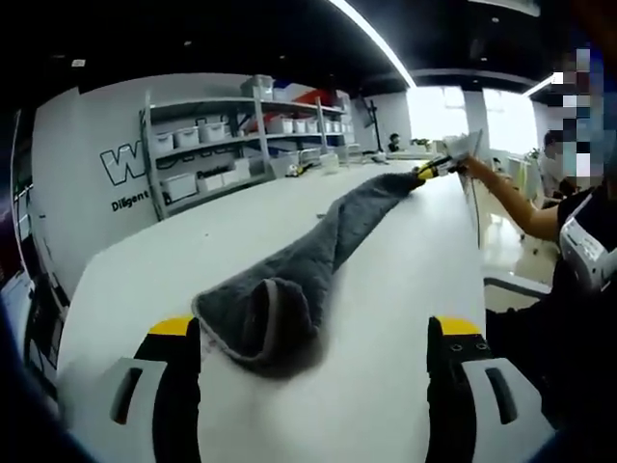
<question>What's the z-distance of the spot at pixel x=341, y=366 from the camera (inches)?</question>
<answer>5.6</answer>
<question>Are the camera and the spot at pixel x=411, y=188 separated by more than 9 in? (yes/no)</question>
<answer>yes</answer>
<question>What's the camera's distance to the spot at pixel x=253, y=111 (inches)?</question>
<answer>113.1</answer>
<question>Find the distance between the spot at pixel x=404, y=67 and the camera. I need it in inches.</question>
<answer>111.2</answer>
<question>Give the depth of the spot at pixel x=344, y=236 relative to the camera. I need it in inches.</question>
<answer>14.1</answer>
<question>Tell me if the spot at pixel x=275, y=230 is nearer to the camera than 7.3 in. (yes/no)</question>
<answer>no</answer>
